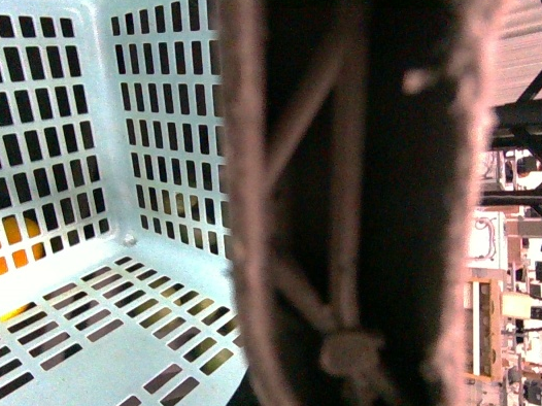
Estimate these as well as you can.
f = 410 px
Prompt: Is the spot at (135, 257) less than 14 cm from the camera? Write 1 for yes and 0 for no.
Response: 0

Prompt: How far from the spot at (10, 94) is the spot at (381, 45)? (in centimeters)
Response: Around 27.0 cm, point to point.

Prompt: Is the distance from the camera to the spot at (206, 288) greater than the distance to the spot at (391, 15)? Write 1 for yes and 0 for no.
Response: 1

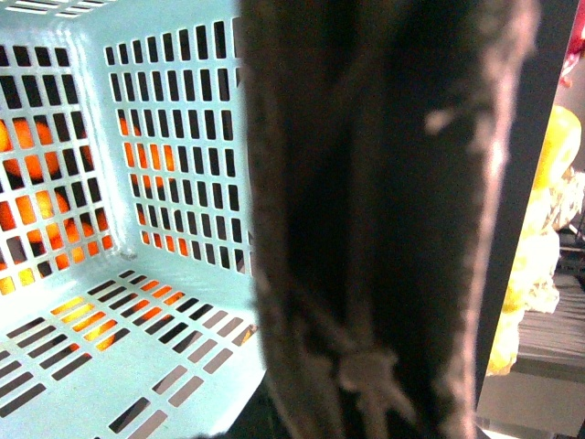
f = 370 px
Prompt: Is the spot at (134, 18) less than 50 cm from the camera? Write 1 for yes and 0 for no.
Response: 1

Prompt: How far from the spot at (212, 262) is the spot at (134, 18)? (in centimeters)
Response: Around 18.1 cm, point to point.

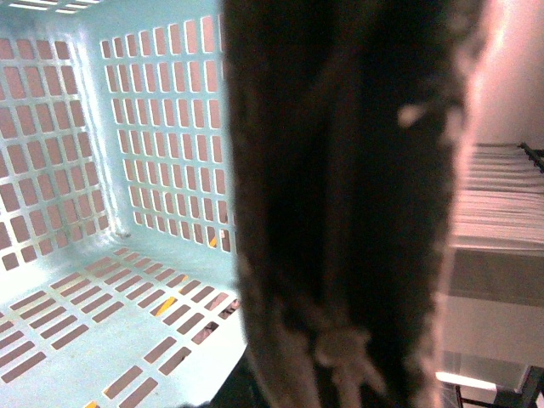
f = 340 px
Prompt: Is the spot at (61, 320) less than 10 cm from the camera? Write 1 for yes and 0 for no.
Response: 0

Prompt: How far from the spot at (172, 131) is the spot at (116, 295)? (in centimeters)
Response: Around 13.9 cm, point to point.

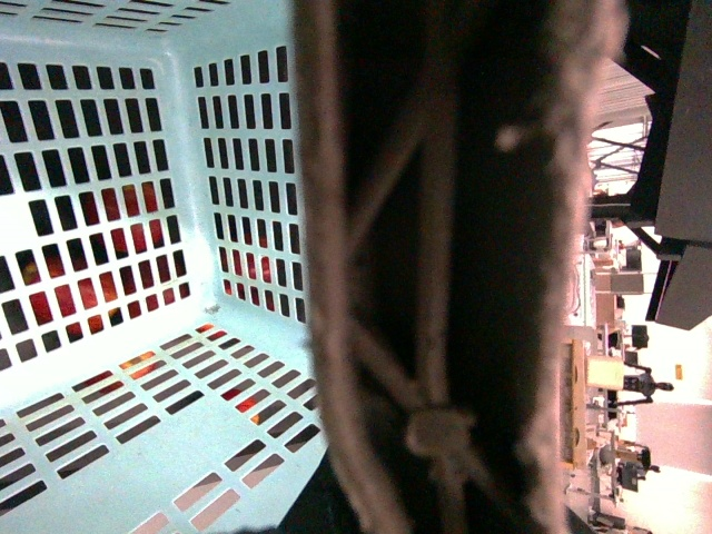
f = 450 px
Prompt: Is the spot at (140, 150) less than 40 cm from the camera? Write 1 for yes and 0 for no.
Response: 1

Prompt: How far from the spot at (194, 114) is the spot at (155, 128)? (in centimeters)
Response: Around 2.6 cm, point to point.

